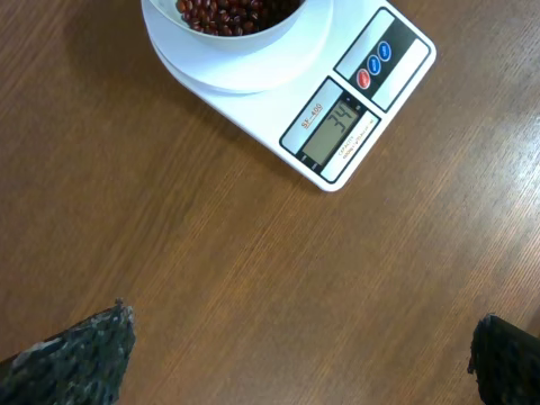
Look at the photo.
Seen from the wrist camera, the bowl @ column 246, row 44 is offset from the fingertips by 0.040 m left.
Aligning the claw with the scale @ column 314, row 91 in the gripper's own frame takes 0.004 m right and 0.024 m up.
For pointing at the bowl, the required shift in the wrist image is up.
Moving straight along its axis, the tool tip reaches the level of the bowl after 0.189 m.
